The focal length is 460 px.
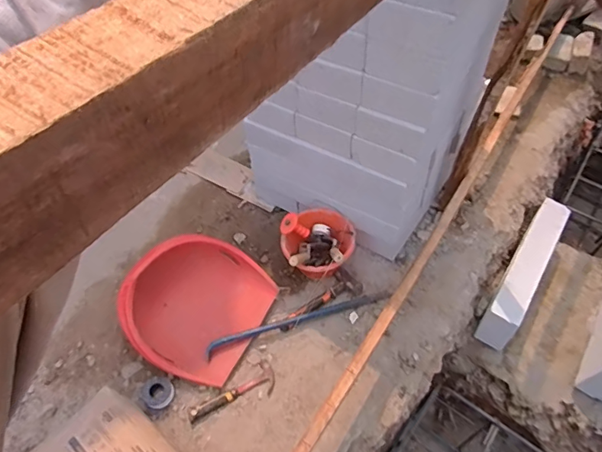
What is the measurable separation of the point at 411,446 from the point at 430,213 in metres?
1.11

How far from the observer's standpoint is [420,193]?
1612mm

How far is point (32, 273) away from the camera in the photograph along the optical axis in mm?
159

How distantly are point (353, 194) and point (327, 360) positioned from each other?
0.57m

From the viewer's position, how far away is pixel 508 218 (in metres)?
1.87

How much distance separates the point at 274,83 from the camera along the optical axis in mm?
231

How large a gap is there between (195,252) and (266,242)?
0.30 m

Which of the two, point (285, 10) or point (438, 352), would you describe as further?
point (438, 352)

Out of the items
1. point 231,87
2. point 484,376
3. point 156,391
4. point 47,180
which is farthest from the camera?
point 484,376

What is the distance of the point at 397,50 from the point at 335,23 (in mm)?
948

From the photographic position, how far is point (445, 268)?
5.417ft

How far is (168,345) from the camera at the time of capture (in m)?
1.57

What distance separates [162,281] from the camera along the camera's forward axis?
1.61 meters

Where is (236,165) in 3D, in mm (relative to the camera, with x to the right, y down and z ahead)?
(-282, -267, 2029)

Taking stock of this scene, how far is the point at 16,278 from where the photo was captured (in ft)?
0.51

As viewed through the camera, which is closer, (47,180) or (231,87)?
(47,180)

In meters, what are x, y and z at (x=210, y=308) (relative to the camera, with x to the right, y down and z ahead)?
(-0.314, 0.287, 1.606)

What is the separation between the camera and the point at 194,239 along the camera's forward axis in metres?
1.62

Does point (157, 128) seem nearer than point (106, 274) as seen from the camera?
Yes

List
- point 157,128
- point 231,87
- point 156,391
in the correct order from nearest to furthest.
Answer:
point 157,128
point 231,87
point 156,391

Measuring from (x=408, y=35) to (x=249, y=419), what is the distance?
115.6 cm

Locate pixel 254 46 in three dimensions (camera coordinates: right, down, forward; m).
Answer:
(-0.020, -0.078, 0.202)

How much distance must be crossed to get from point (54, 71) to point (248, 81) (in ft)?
0.28
